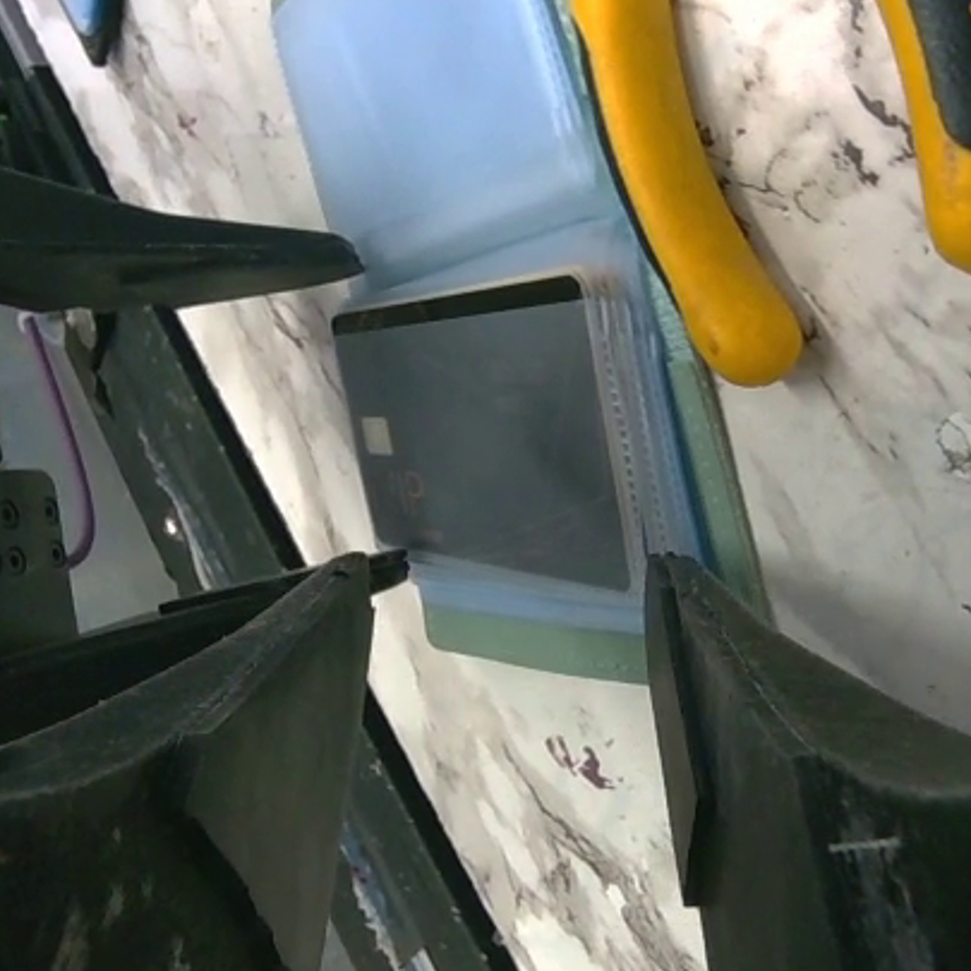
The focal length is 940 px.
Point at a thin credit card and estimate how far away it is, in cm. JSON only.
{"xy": [471, 387], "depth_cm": 17.7}
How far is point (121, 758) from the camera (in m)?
0.073
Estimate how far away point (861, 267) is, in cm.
12.4
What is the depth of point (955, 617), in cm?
12.7
